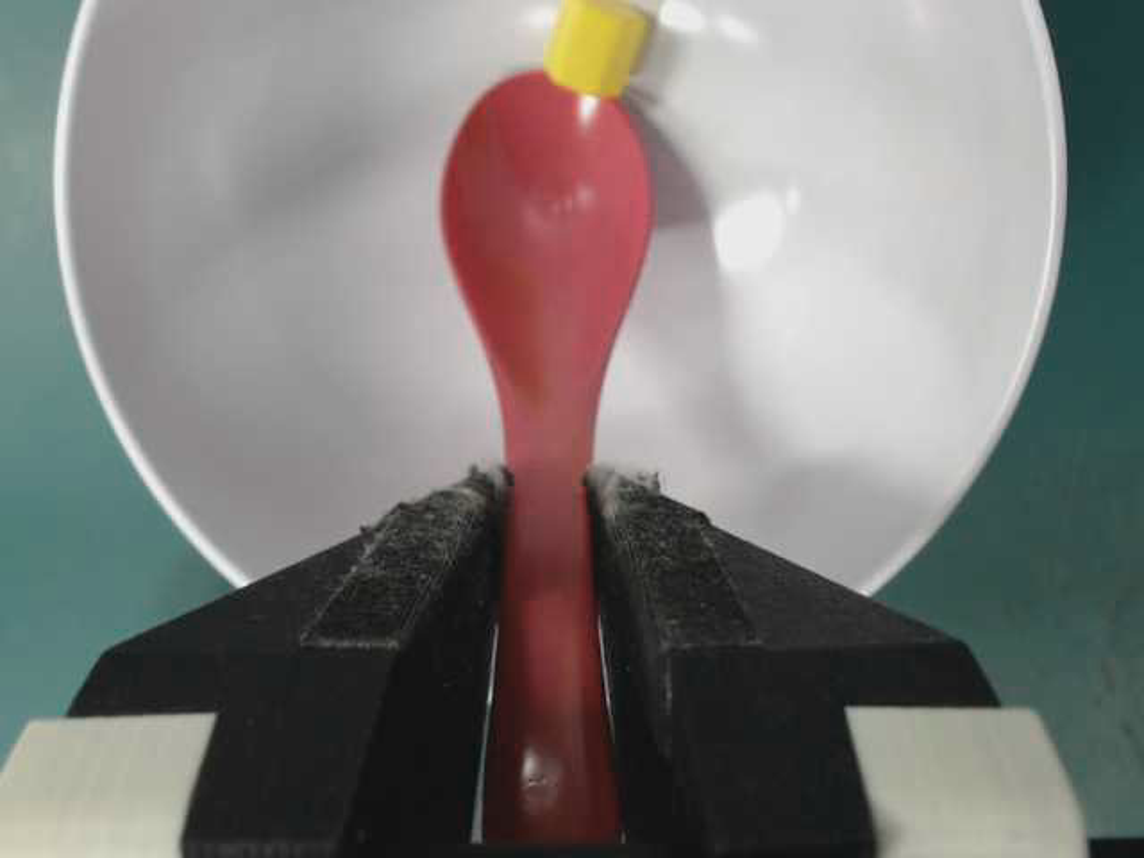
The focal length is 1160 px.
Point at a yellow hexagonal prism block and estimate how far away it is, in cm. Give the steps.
Position in the image: (599, 43)
Edges: (552, 30), (641, 59)
Apparent size = √((641 - 552)² + (59 - 30)²) = 94 px
Actual size ≈ 1.8 cm
Distance = focal length · actual size / apparent size = 1160 · 1.8 / 94 = 22.2 cm
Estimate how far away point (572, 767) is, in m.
0.139
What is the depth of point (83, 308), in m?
0.187
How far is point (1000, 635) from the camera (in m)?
0.243
